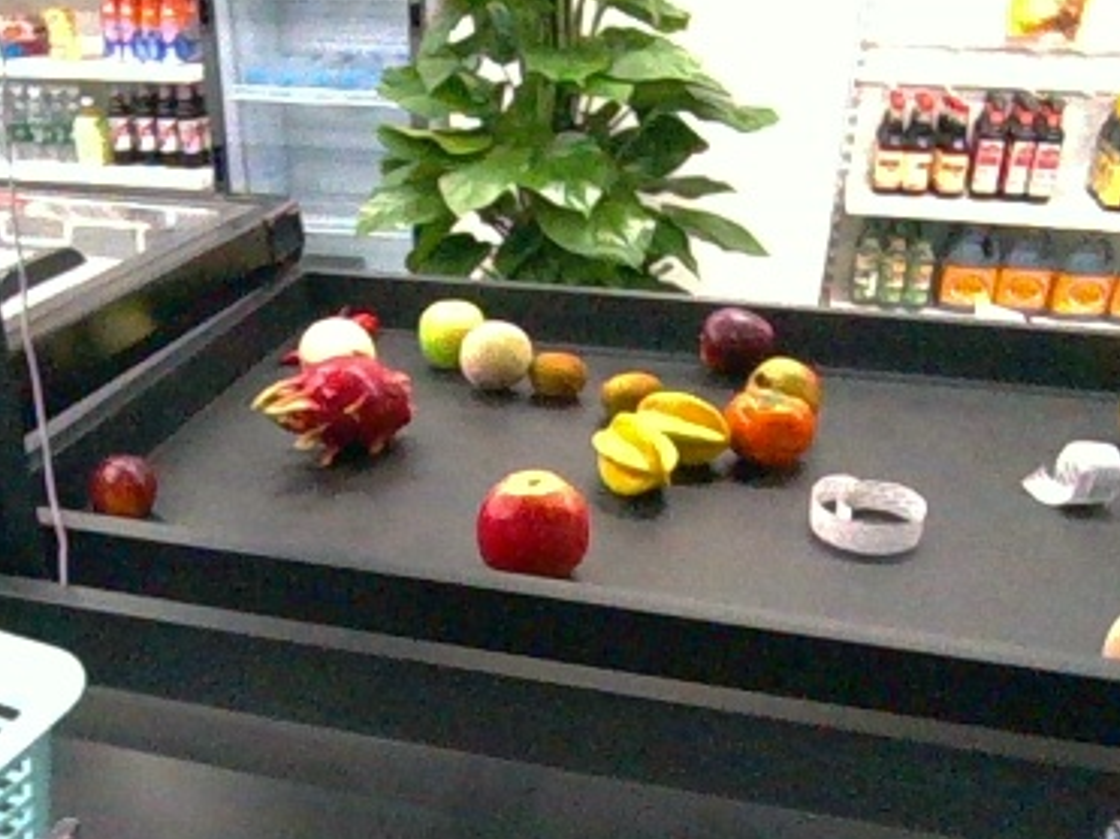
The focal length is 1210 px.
(1) To be placed on the red apple at (x=532, y=529), does the dragon fruit at (x=342, y=402) have to go down or up in the frame?
Solution: down
(2) Assess: is the dragon fruit at (x=342, y=402) too wide for a finger spread of 0.18 m?
Solution: no
(3) The red apple at (x=532, y=529) is the destination. Which way should the dragon fruit at (x=342, y=402) be pushed: left or right?
Solution: right
